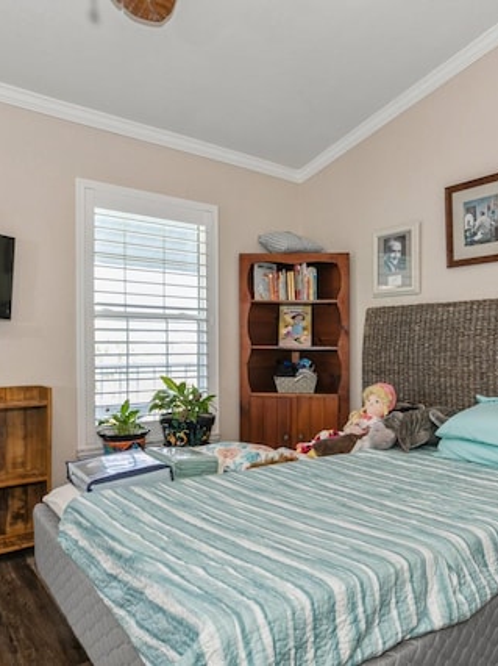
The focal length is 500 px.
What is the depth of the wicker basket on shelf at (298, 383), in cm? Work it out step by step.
Opposite edges: (273, 380), (317, 380)
Actual span ≈ 32.1 cm
Span in pixels = 317 - 273 = 44 px
Depth = focal length * actual span / span in pixels = 500 * 32.1 / 44 = 364.8 cm
